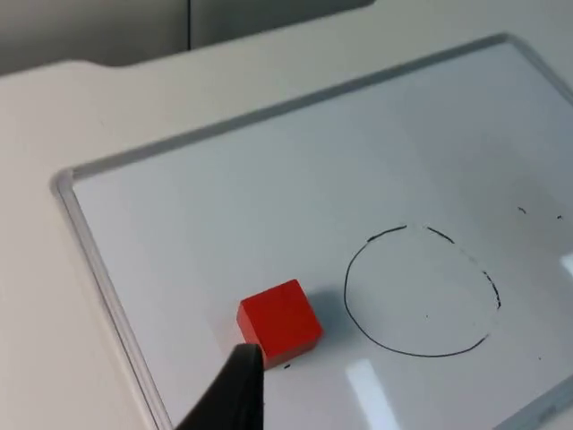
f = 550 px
Query: Report the depth value at pixel (x=13, y=90). Measure in mm. Roughly is fine. Number only.
Result: 530
Query: distance camera pixel (x=219, y=188)
Measure in mm. Roughly is fine. Number only.
Result: 509
Query: In this picture, how far from the camera is pixel (x=502, y=356) (mm)? Roughly is fine. Number only.
Result: 478
Query: Depth estimate for pixel (x=64, y=236), please. Measure in mm. Roughly is fine. Number only.
Result: 464
Query: Is pixel (x=303, y=90) or is pixel (x=331, y=393) the farther one from the camera?
Result: pixel (x=303, y=90)
Query: Give the depth of pixel (x=443, y=366) relative to the camera. Measure in mm. Roughly is fine. Number only.
Result: 464
Query: What's the spatial distance between pixel (x=443, y=366) and pixel (x=13, y=90) (mm)? Roughly is fine. Number only.
Result: 469
